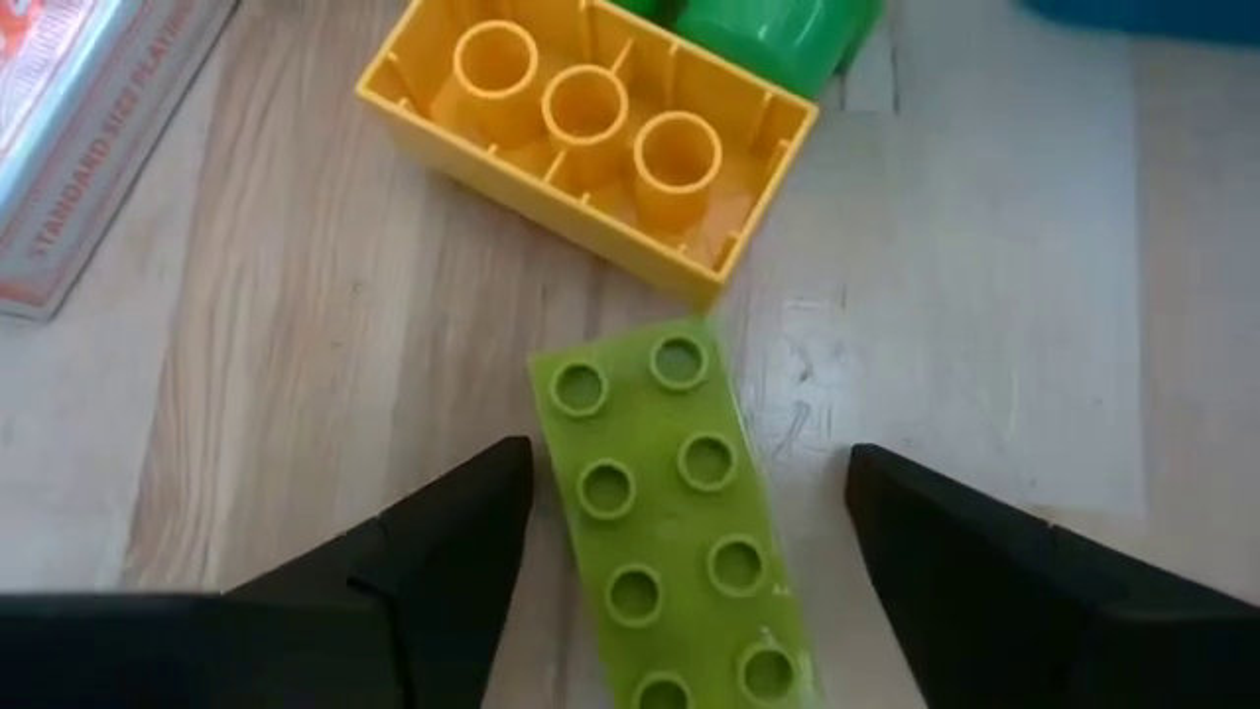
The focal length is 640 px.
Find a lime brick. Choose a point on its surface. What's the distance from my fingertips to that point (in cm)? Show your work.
Where the fingertips would meet: at (692, 465), depth: about 10.9 cm
Lime brick: at (660, 501), depth: about 8.5 cm
Forward = object depth - fingertip depth = 8.5 - 10.9 = -2.4 cm
Right of the fingertips: about -0.7 cm
Down from the fingertips: about 0.1 cm
Distance = sqrt(forward^2 + right^2 + down^2) = sqrt((-2.4)^2 + (-0.7)^2 + 0.1^2) = 2.5 cm
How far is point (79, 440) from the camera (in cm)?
10.1
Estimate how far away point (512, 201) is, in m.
0.097
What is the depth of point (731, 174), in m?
0.095
